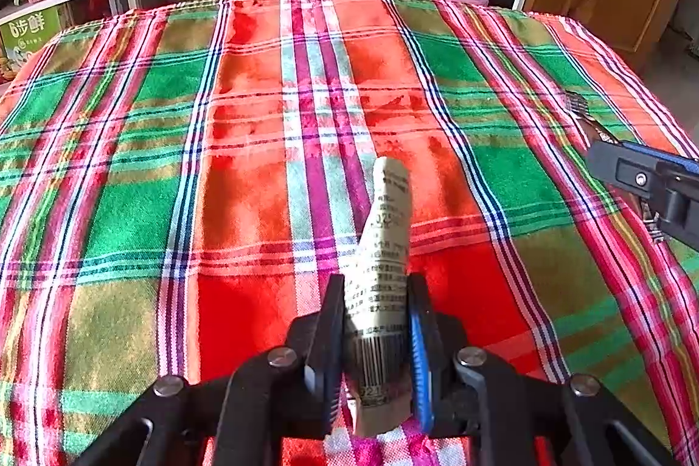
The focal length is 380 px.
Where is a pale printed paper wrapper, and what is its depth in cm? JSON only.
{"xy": [378, 339], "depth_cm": 8.9}
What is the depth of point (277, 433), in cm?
5.6
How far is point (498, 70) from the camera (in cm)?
25.5
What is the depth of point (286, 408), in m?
0.064
